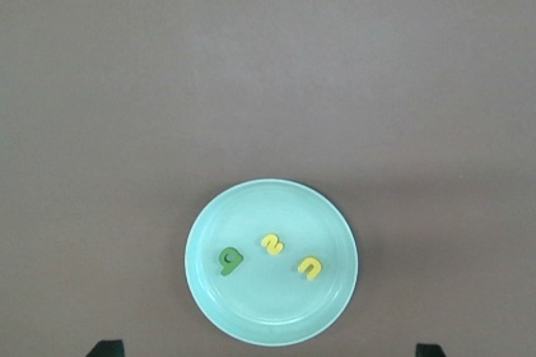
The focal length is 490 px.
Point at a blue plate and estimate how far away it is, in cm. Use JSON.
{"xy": [262, 239], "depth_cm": 58.1}
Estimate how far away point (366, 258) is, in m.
0.585
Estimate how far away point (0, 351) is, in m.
0.613
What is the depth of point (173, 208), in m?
0.583
